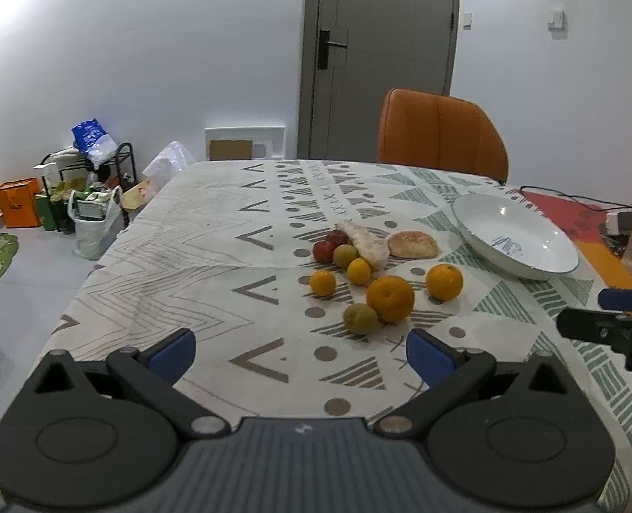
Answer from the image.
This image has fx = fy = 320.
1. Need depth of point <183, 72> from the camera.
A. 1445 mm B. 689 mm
A
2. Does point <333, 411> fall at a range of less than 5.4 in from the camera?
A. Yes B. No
B
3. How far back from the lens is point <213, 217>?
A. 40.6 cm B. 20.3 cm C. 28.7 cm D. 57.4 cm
A
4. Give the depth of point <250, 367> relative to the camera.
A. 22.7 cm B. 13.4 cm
A
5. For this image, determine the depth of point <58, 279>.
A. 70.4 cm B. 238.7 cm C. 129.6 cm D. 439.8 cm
C
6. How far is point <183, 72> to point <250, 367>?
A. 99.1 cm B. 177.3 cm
B
